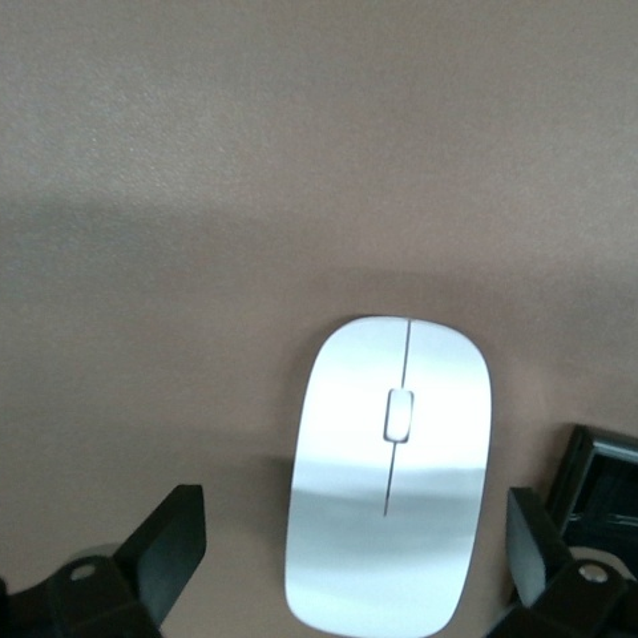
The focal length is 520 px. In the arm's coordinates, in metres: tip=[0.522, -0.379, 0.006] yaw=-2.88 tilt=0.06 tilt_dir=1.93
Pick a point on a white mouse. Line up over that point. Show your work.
White mouse: at (391, 471)
Going straight down, the gripper lands at: (356, 519)
Offset right in the image ≈ 0.011 m
Offset up in the image ≈ 0.023 m
Image right, in the arm's axes = (cos(yaw), sin(yaw)) = (cos(-2.88), sin(-2.88)) = (-0.966, -0.259)
Image up, in the arm's axes = (-sin(yaw), cos(yaw)) = (0.259, -0.966)
Move = offset right × image right + offset up × image up = 0.011 × (-0.966, -0.259) + 0.023 × (0.259, -0.966) = (-0.005, -0.025) m
New position = tip + move = (0.522, -0.379) + (-0.005, -0.025) = (0.517, -0.404) m
Distance to move = √((-0.005)² + (-0.025)²) = 0.025 m
Lined up before moving (within 0.02 m)? 0.025 ≥ 0.02, so no
